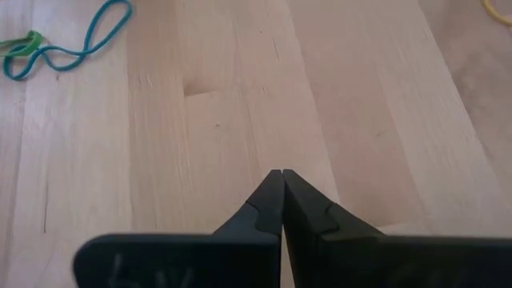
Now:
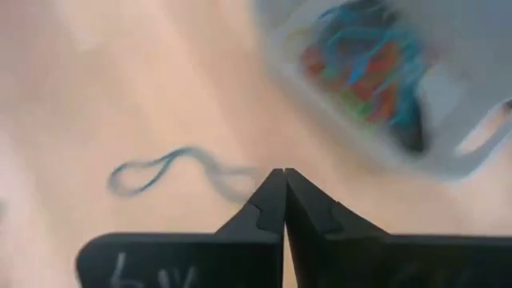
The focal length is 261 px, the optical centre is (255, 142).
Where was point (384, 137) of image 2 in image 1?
out of view
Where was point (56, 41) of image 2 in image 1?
out of view
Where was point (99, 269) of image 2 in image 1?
on the gripper
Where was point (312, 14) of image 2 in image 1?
out of view
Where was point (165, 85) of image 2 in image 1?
out of view
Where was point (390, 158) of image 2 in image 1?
out of view
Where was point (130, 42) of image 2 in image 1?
out of view
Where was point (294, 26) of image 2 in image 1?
out of view
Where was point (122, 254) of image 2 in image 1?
on the gripper
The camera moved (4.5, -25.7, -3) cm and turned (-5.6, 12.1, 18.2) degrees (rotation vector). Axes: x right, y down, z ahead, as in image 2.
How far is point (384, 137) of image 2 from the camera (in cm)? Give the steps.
Same point in image 1: out of view, so can't triangulate
Estimated depth ≈ 23.8 cm
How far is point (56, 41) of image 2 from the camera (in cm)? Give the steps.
Same point in image 1: out of view, so can't triangulate
Estimated depth ≈ 25.9 cm
